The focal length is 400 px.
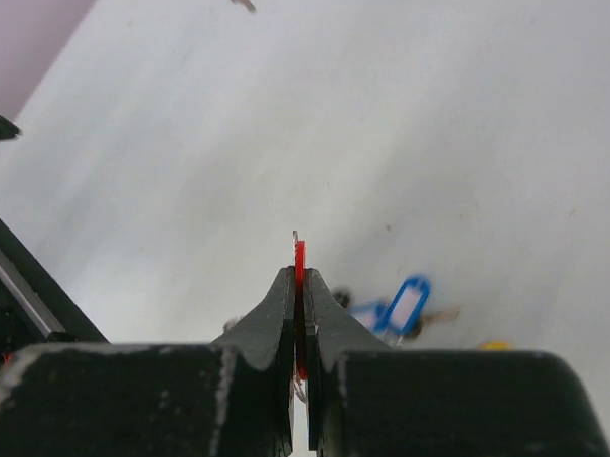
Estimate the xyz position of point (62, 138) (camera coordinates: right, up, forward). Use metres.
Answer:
(-0.329, 0.122, 0.529)

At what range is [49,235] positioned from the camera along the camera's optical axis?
486 millimetres

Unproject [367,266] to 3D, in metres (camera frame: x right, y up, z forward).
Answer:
(0.053, -0.032, 0.330)

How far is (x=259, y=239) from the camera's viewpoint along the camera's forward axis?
37.5 cm

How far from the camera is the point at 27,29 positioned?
22.99 inches

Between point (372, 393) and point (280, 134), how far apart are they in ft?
1.264

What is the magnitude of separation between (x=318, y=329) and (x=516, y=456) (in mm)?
61

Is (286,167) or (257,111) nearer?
(286,167)

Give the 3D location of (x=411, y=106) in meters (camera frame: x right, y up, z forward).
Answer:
(0.096, 0.111, 0.357)

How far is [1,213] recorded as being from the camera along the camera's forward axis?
0.535 m

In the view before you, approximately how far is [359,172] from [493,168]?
11.0 cm

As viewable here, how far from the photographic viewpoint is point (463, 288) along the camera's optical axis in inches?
11.74

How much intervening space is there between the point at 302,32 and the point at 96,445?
45.9 centimetres

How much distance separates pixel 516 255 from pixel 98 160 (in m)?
0.474

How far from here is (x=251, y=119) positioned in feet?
1.376

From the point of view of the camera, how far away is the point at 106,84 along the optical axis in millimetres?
526

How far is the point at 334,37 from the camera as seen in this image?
41.0 centimetres

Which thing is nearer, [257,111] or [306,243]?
[306,243]

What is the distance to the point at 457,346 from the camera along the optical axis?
0.947 feet

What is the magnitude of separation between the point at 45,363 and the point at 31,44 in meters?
0.746

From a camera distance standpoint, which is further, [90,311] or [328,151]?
[90,311]

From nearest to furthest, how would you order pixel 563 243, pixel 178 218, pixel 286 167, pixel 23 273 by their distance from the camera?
1. pixel 563 243
2. pixel 286 167
3. pixel 178 218
4. pixel 23 273

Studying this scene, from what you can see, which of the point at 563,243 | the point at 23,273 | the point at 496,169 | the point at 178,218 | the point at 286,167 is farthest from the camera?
the point at 23,273
